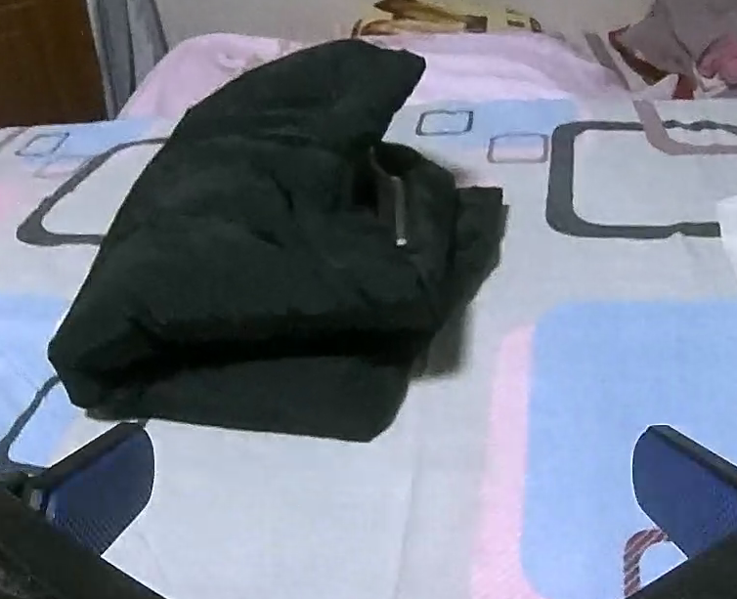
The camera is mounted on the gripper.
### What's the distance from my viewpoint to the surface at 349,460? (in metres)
0.374 m.

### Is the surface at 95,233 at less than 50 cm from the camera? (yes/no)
No.

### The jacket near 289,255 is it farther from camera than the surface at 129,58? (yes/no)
No.

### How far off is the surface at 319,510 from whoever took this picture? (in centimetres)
35.0 cm.

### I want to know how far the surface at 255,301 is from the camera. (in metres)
0.380 m.

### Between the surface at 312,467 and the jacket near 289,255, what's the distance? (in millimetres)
113 mm.

